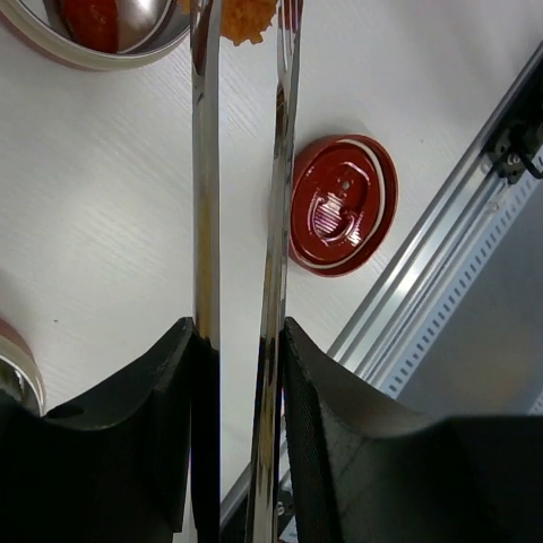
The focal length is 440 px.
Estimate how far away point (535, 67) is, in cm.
45.5
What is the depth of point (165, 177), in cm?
29.6
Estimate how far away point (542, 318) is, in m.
0.627
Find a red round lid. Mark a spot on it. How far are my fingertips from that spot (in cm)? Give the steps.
Where the fingertips would meet: pixel (235, 329), depth ≈ 14.9 cm
Red round lid: pixel (344, 180), depth ≈ 36.5 cm
Ahead = object depth - fingertip depth = 36.5 - 14.9 = 21.6 cm
Right of the fingertips ≈ 9.1 cm
Down from the fingertips ≈ -9.5 cm
Distance = sqrt(ahead^2 + right^2 + down^2) = sqrt(21.6^2 + 9.1^2 + (-9.5)^2) = 25.3 cm
